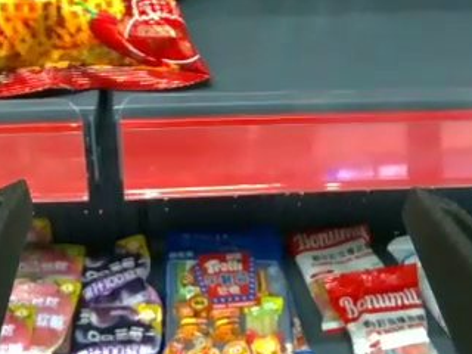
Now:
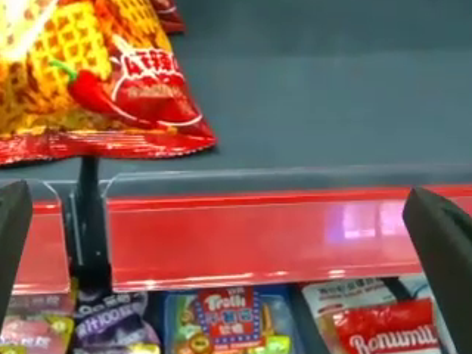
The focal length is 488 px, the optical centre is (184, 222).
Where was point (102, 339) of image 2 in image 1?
[108, 300]
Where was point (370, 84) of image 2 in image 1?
[347, 38]
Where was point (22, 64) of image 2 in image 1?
[53, 3]
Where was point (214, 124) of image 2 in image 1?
[209, 64]
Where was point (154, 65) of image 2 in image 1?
[159, 10]
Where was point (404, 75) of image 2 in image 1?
[377, 31]
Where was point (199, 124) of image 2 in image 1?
[197, 62]
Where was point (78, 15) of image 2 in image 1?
out of view
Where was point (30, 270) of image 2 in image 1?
[55, 183]
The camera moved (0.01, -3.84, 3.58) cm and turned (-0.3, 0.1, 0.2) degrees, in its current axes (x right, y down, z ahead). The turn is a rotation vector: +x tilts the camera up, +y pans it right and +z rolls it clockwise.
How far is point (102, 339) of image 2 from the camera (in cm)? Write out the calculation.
In image 1: (108, 300)
Lens distortion: small
With the camera's turn undone = (108, 300) rotated by (0.3, -0.1, -0.2) degrees = (107, 298)
Disparity in y = 298 − 339 = -41 px
Pixels from centre = 298 − 222 = 76 px
Depth = (focal length × move down − pixels from centre × move ahead) ÷ disparity = (488 × (-3.84) − 76 × 3.58) ÷ (-41) = (-1873.92 − 272.08) ÷ (-41) = -2146 ÷ (-41) = 52.3 cm
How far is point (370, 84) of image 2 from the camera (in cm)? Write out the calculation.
In image 1: (347, 38)
Lens distortion: small
With the camera's turn undone = (347, 38) rotated by (0.3, -0.1, -0.2) degrees = (346, 35)
Disparity in y = 35 − 84 = -49 px
Pixels from centre = 35 − 222 = -187 px
Depth = (focal length × move down − pixels from centre × move ahead) ÷ disparity = (488 × (-3.84) − (-187) × 3.58) ÷ (-49) = (-1873.92 − (-669.46)) ÷ (-49) = -1204.46 ÷ (-49) = 24.6 cm
